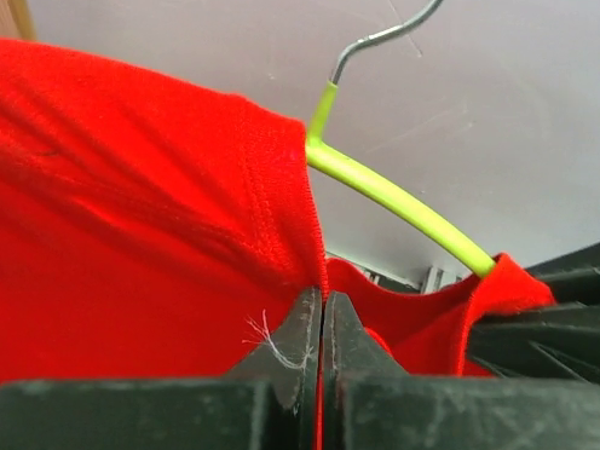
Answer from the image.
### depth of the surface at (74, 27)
64.0 centimetres.

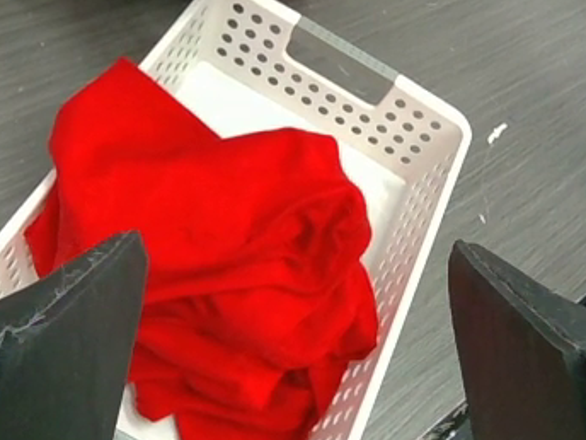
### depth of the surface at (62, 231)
32.4 centimetres.

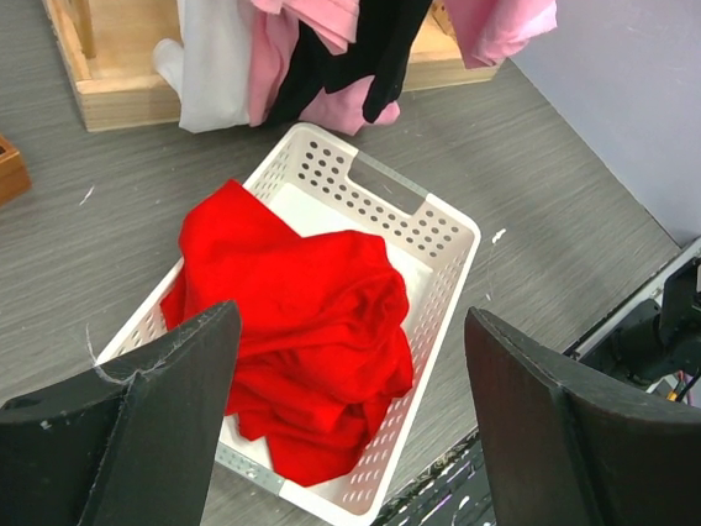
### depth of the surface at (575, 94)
79.1 centimetres.

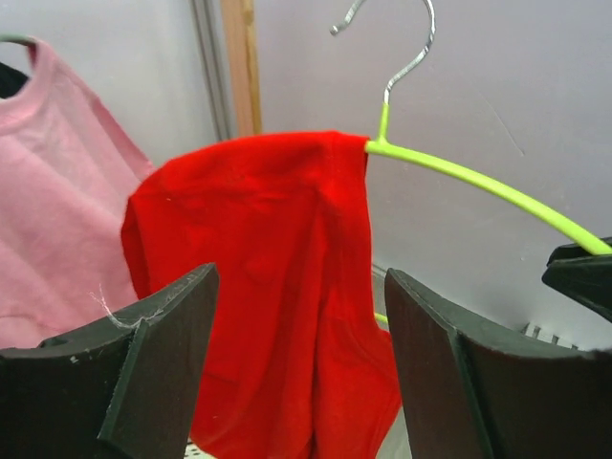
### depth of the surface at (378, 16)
51.0 centimetres.

